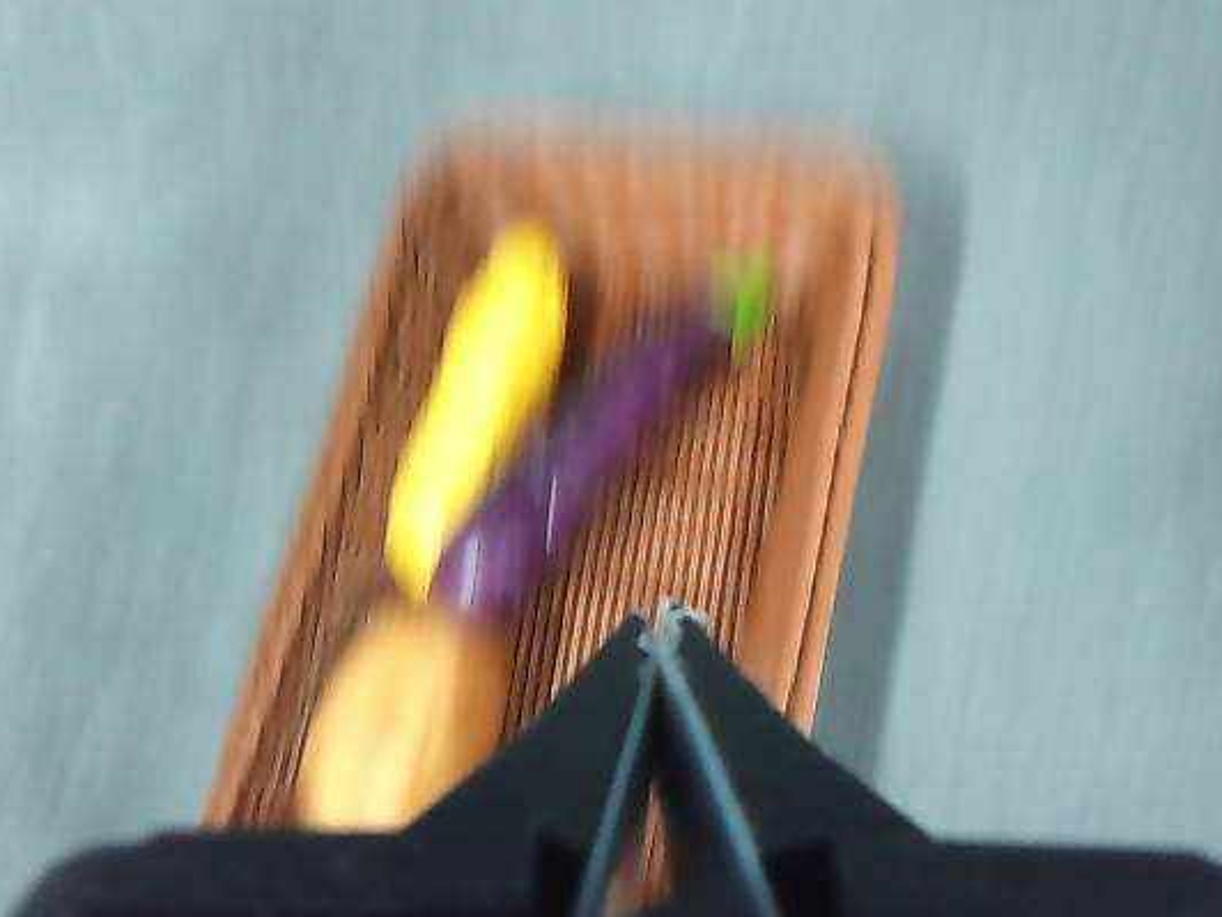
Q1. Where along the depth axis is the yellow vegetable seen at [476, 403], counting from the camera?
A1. I'd estimate 36.7 centimeters.

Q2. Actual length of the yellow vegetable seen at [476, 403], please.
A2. I'd guess 15.0 centimeters.

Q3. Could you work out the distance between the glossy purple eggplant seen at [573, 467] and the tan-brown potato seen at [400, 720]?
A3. They're about 9.5 centimeters apart.

